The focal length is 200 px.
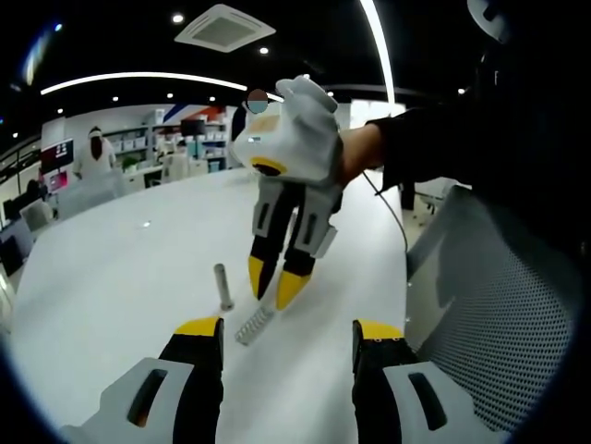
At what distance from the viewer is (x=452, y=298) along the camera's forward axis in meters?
0.17

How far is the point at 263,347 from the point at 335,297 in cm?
11.2

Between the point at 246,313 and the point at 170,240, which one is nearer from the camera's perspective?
the point at 246,313

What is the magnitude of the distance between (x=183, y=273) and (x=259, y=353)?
17.7cm

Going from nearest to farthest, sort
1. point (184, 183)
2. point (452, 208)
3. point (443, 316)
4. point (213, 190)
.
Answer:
point (443, 316)
point (452, 208)
point (213, 190)
point (184, 183)

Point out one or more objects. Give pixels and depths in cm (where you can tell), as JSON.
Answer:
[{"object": "mesh chair", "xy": [499, 305]}, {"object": "pin", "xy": [222, 286], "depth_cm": 19.2}, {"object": "spring", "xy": [254, 325], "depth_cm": 18.4}]

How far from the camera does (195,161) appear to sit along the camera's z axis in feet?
9.25

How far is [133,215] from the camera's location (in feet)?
1.58

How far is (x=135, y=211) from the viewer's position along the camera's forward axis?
522 mm

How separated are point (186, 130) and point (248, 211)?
4.07 metres

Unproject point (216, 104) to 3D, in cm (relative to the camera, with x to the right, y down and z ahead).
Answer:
(-218.6, -353.9, 442.4)

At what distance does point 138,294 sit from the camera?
197 mm

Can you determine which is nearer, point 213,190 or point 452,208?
point 452,208

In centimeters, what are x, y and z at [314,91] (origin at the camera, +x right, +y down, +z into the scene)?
(1.4, -9.2, 10.7)

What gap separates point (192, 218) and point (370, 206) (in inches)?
21.66

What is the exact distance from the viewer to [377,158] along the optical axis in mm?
201

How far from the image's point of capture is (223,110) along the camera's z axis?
4.61 meters

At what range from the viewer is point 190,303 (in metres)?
0.20
